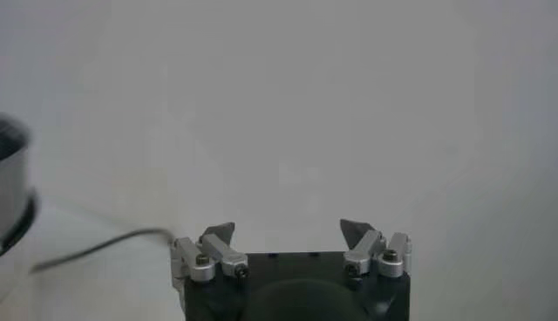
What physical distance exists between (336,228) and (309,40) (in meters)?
0.260

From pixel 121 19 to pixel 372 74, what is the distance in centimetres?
38.0

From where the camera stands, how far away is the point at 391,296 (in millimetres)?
130

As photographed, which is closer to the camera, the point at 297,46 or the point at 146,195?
the point at 297,46

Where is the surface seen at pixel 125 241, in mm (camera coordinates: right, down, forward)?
(-274, 134, 505)

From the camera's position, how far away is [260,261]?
15.7 cm

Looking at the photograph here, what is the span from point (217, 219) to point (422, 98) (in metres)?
0.345

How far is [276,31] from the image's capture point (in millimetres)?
377

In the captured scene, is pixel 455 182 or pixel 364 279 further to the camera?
pixel 455 182

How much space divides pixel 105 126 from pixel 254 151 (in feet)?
0.888

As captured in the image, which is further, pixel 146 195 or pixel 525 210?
pixel 146 195

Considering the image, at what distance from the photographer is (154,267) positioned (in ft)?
1.504

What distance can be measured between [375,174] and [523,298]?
0.249 meters

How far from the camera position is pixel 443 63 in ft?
1.107

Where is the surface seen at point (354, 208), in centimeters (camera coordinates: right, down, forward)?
(10.3, 5.9, 40.3)

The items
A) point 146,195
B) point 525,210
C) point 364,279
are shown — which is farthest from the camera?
point 146,195

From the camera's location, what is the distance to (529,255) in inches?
14.10

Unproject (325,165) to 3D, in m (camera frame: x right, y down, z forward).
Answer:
(0.062, 0.000, 0.401)

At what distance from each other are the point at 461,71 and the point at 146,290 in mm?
506

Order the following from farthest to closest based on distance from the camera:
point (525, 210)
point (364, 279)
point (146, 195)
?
point (146, 195) > point (525, 210) > point (364, 279)

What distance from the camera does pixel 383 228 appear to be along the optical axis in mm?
399

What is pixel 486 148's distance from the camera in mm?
345

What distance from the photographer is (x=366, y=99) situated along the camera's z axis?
368 millimetres
